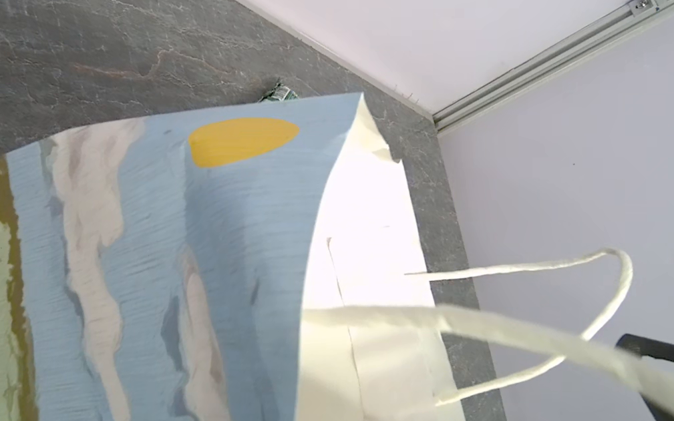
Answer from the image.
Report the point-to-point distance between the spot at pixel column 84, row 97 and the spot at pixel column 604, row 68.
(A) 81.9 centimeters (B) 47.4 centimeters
(A) 81.9 centimeters
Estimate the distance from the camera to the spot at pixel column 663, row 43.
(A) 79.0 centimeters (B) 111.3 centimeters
(A) 79.0 centimeters
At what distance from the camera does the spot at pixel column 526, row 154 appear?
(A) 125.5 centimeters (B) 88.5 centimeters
(B) 88.5 centimeters
